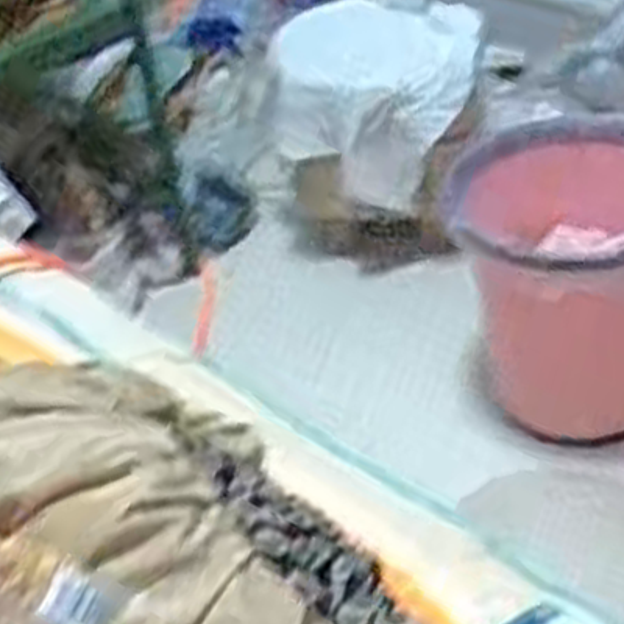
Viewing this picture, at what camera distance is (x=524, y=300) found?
4.252ft

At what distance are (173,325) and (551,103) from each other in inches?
25.29

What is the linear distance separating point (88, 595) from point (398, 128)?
0.991 m

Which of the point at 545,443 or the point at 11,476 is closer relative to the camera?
the point at 11,476

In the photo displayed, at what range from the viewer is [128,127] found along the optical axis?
1.578m

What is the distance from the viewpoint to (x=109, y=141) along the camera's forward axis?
5.205 ft

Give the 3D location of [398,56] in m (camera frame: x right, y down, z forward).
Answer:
(0.103, -0.305, 1.442)

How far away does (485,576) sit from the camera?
0.671m

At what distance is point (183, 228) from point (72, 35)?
30.3cm

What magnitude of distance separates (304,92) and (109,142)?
28.4 centimetres

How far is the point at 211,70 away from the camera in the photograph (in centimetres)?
182.3

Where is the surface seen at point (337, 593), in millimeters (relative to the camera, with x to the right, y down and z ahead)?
(13, 135, 592)

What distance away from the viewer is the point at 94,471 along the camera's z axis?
622 mm

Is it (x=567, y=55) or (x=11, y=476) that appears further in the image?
(x=567, y=55)

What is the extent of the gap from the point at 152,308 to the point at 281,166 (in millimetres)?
251

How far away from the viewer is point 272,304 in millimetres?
1634

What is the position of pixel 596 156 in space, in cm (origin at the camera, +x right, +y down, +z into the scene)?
(29.7, -16.2, 124.8)

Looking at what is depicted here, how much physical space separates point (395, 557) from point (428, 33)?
929mm

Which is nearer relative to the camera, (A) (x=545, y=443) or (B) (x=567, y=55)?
(A) (x=545, y=443)

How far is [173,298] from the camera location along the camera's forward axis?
161.1cm

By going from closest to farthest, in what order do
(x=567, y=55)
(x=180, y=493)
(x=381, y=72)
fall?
(x=180, y=493), (x=381, y=72), (x=567, y=55)

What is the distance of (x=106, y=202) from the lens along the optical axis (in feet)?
5.364

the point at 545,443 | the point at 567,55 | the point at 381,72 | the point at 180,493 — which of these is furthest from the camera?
the point at 567,55
